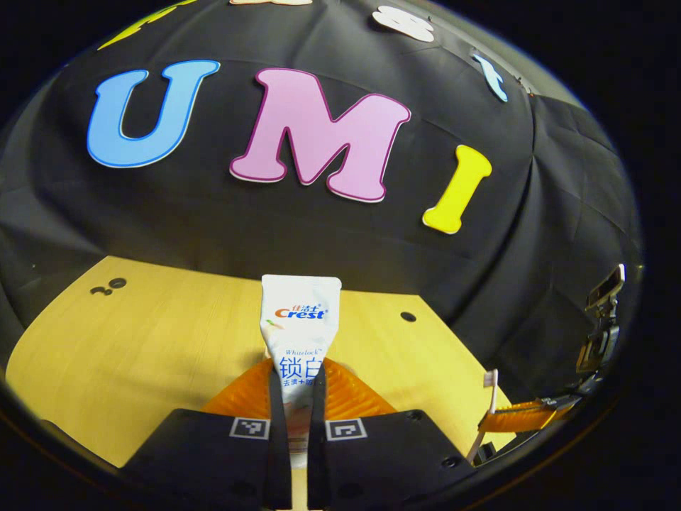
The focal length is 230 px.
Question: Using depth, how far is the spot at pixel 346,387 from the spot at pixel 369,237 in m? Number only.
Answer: 0.507

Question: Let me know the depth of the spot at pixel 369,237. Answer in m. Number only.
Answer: 0.585

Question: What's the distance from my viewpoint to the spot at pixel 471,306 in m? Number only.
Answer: 0.781

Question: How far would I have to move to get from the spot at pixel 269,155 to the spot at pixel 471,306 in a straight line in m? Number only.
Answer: 0.892

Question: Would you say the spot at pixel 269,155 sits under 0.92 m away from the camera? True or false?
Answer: True.

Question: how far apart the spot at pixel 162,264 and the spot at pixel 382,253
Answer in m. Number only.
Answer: 0.632

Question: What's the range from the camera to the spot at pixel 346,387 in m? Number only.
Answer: 0.101

